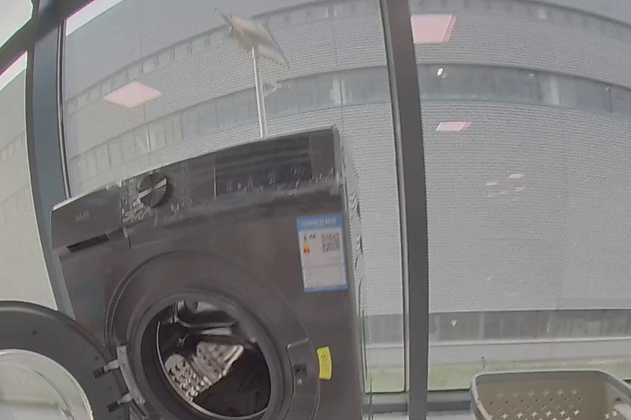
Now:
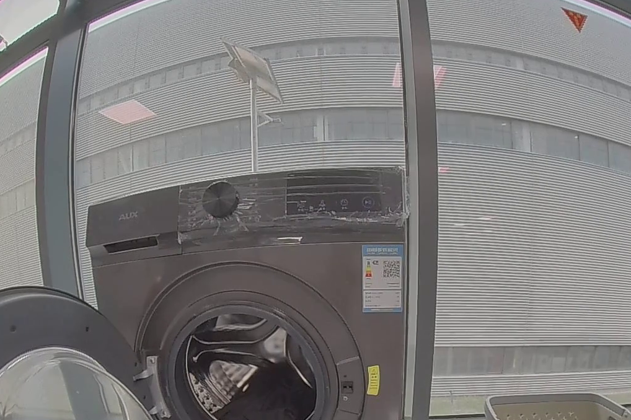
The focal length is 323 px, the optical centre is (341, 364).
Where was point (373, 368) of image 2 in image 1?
[323, 351]
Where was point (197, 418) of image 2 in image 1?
[170, 403]
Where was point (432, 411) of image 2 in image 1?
[433, 385]
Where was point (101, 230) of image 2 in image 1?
[63, 231]
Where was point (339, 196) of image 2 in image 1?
[268, 170]
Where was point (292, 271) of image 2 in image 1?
[230, 254]
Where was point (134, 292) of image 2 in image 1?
[97, 287]
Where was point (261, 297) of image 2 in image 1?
[206, 282]
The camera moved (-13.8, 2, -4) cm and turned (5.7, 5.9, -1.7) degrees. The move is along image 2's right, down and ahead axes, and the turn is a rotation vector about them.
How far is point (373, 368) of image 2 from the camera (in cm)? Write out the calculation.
Same point in image 1: (323, 351)
Lens distortion: small
Corrected for the turn = (323, 351) rotated by (-5.7, -5.9, 1.7) degrees = (289, 382)
Parallax in x = 289 − 373 = -84 px
Pixels from centre = 289 − 341 = -52 px
Depth = (focal length × move right − pixels from centre × move ahead) ÷ parallax = (323 × (-13.8) − (-52) × (-4)) ÷ (-84) = (-4457.4 − 208) ÷ (-84) = -4665.4 ÷ (-84) = 55.5 cm
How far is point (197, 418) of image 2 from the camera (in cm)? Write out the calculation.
Same point in image 1: (170, 403)
Lens distortion: too large to triangulate
Estimated depth ≈ 64.2 cm
